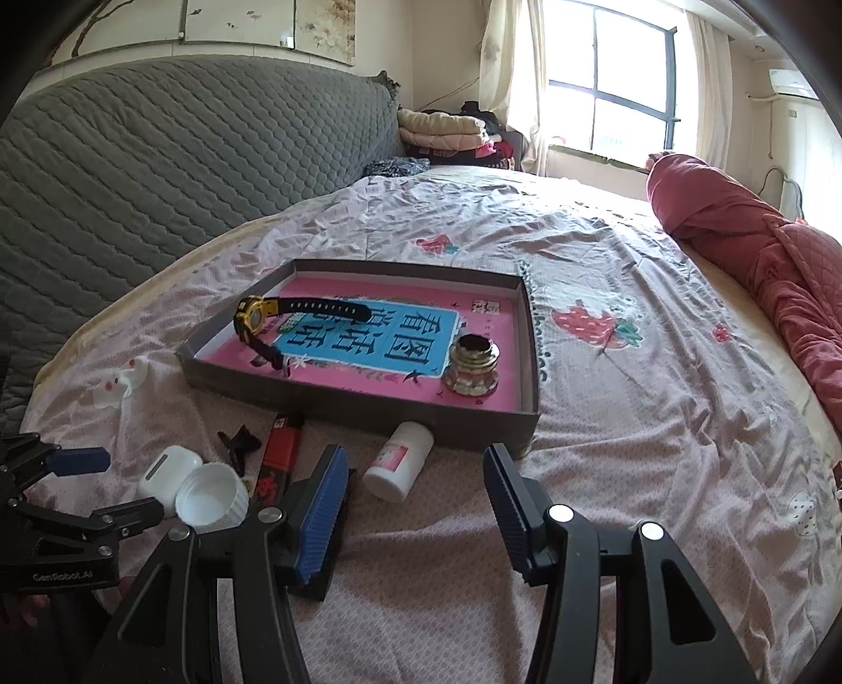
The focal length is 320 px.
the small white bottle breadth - 0.025 m.
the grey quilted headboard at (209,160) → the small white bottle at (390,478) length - 0.816 m.
